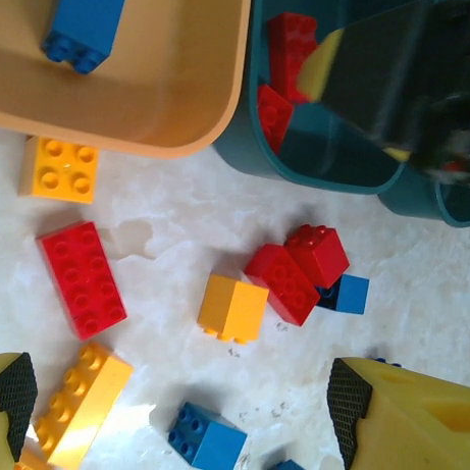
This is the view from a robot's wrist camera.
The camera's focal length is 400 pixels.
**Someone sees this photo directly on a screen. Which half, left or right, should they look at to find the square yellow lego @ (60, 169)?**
Left

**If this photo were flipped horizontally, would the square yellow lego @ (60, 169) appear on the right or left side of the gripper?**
Right

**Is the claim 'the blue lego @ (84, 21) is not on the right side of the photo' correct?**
Yes

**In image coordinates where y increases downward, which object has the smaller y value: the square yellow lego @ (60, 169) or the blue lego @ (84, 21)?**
The blue lego

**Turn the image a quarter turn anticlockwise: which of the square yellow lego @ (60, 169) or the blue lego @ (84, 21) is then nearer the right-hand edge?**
The square yellow lego

